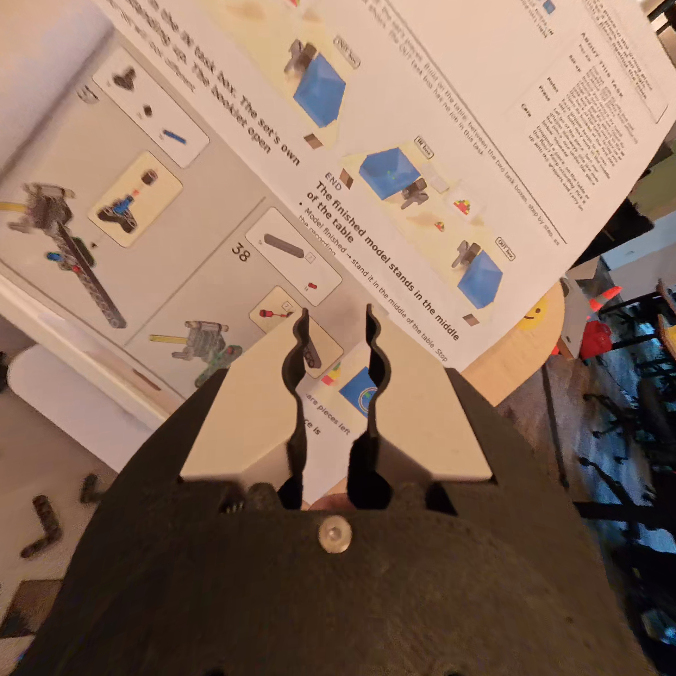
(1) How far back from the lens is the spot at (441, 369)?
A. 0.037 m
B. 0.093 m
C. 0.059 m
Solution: B. 0.093 m
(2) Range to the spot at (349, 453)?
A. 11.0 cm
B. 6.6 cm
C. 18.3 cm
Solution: C. 18.3 cm
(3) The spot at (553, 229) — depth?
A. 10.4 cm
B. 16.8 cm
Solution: B. 16.8 cm
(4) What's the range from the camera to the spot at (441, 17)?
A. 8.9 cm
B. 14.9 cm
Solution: B. 14.9 cm
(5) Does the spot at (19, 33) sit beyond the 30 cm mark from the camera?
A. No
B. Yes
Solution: A. No
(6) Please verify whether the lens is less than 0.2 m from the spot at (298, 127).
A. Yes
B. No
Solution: A. Yes
